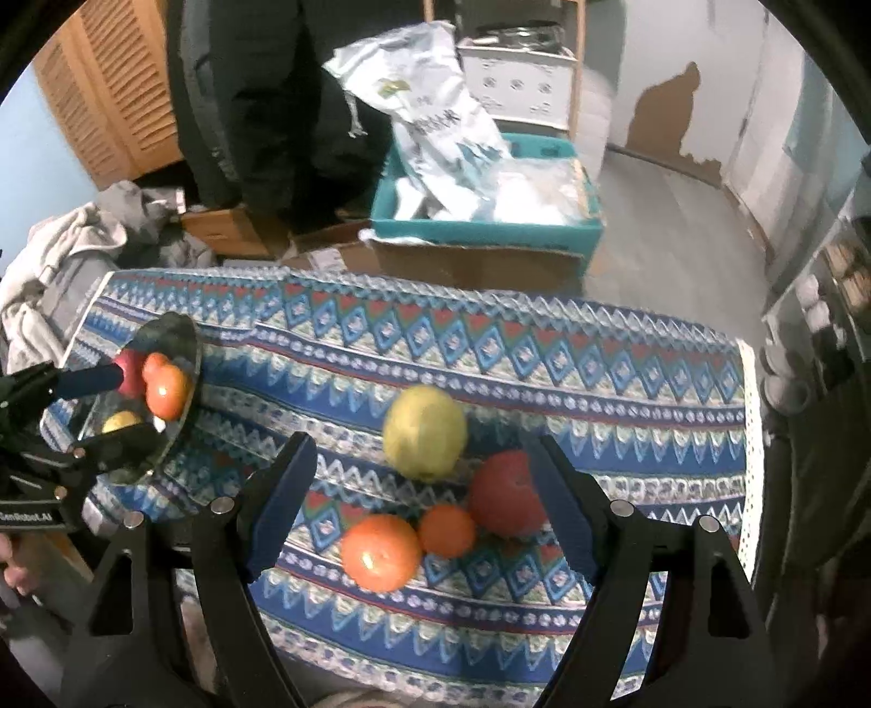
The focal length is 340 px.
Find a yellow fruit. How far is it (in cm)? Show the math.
Position in the image: (424, 423)
Endpoints: (402, 474), (445, 392)
Size in the image = sqrt((445 - 402)**2 + (474 - 392)**2) = 93 px
Physical size ~ 7.4 cm
Distance = focal length * physical size / size in the image = 340 * 7.4 / 93 = 27.1 cm
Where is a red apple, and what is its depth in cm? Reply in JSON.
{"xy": [503, 500], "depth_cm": 22.3}
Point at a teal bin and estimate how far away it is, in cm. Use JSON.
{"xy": [578, 239], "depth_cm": 43.7}
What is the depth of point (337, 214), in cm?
85.0
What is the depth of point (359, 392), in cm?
32.7
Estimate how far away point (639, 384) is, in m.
0.292
